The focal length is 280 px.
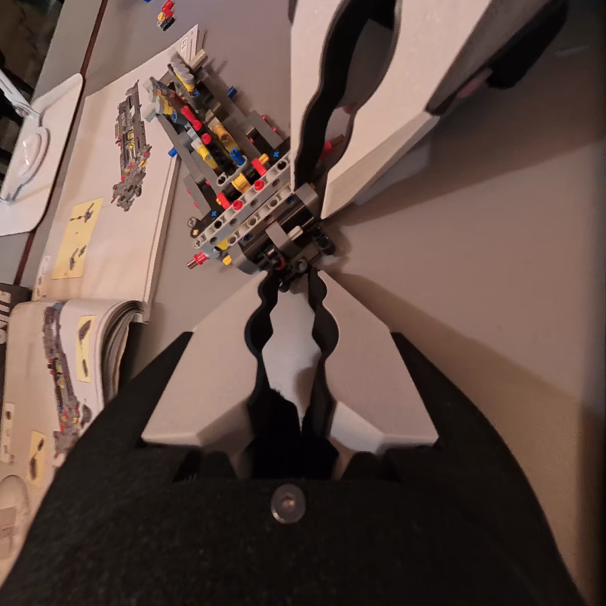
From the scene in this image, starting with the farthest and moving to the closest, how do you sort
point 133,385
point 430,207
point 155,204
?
point 155,204, point 430,207, point 133,385

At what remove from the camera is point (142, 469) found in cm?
5.7

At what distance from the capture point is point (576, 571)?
0.095 m

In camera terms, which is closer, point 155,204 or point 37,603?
point 37,603

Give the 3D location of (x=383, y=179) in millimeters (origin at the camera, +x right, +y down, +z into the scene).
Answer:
(42, -66, 153)

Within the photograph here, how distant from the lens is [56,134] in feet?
1.192

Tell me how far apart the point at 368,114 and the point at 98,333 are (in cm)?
19.9

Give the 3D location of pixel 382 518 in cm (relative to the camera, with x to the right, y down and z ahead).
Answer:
(1.3, 3.6, 4.8)

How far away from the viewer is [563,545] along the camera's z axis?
3.84 inches

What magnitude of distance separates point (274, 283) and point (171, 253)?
0.130 meters

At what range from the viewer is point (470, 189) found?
0.133 meters

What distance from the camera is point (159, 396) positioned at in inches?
2.82

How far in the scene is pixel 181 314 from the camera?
0.650 feet

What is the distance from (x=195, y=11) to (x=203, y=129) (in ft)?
0.685

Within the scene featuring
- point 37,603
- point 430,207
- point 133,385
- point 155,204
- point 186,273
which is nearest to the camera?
point 37,603

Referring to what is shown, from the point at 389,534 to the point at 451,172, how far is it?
147mm

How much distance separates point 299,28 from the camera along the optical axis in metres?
0.110

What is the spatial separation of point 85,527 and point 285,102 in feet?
0.765

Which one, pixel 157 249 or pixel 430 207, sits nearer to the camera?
pixel 430 207

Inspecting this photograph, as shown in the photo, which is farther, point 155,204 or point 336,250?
point 155,204

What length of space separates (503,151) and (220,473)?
0.165m

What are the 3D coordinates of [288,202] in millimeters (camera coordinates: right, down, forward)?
(-8, -54, 153)

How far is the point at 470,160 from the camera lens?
0.136 m
